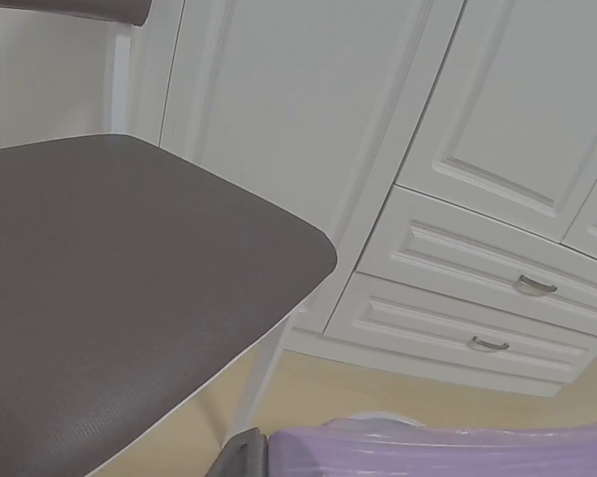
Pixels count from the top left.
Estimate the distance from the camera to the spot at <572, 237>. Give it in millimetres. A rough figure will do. 665 mm
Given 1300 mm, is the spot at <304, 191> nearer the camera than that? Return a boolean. true
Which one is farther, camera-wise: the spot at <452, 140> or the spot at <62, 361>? the spot at <452, 140>
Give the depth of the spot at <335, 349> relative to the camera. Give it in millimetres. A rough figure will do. 821 mm
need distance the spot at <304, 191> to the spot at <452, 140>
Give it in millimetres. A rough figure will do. 264 mm
